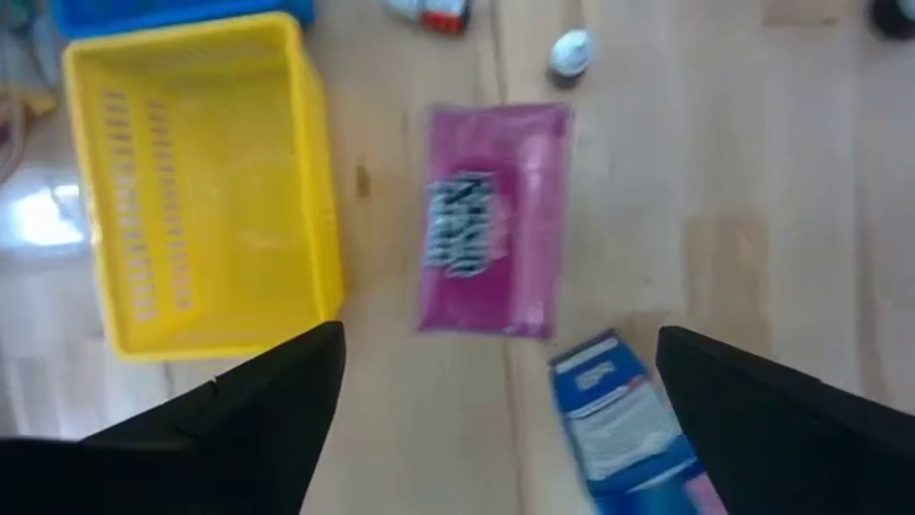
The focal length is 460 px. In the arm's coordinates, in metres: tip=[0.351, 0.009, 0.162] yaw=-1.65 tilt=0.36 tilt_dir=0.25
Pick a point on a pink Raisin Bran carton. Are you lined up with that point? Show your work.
Pink Raisin Bran carton: at (496, 145)
Spot straight below the gripper: (507, 325)
Error right in the image ≈ -0.002 m
Error up in the image ≈ 0.052 m
Image right, in the arm's axes = (cos(yaw), sin(yaw)) = (cos(-1.65), sin(-1.65)) = (-0.079, -0.997)
Image up, in the arm's axes = (-sin(yaw), cos(yaw)) = (0.997, -0.079)
Move = error right × image right + error up × image up = -0.002 × (-0.079, -0.997) + 0.052 × (0.997, -0.079) = (0.052, -0.002) m
Goal = tip + move = (0.351, 0.009) + (0.052, -0.002) = (0.403, 0.007) m
Distance to move = √(0.052² + (-0.002)²) = 0.052 m
Lined up (within 0.02 m)? 0.052 ≥ 0.02, so no
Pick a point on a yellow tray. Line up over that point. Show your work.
Yellow tray: at (195, 95)
Spot straight below the gripper: (507, 325)
Error right in the image ≈ -0.177 m
Error up in the image ≈ 0.112 m
Image right, in the arm's axes = (cos(yaw), sin(yaw)) = (cos(-1.65), sin(-1.65)) = (-0.079, -0.997)
Image up, in the arm's axes = (-sin(yaw), cos(yaw)) = (0.997, -0.079)
Move = error right × image right + error up × image up = -0.177 × (-0.079, -0.997) + 0.112 × (0.997, -0.079) = (0.126, 0.168) m
Goal = tip + move = (0.351, 0.009) + (0.126, 0.168) = (0.477, 0.177) m
Distance to move = √(0.126² + 0.168²) = 0.210 m
Already lined up (within 0.02 m)? 0.210 ≥ 0.02, so no
